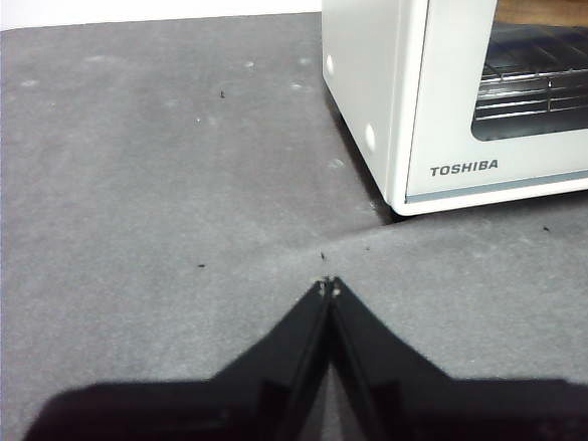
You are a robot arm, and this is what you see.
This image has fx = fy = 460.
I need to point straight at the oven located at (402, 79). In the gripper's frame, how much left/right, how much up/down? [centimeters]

Shift 3.4 cm right and 4.8 cm up.

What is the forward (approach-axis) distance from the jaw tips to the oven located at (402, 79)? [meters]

I'd say 0.122 m.

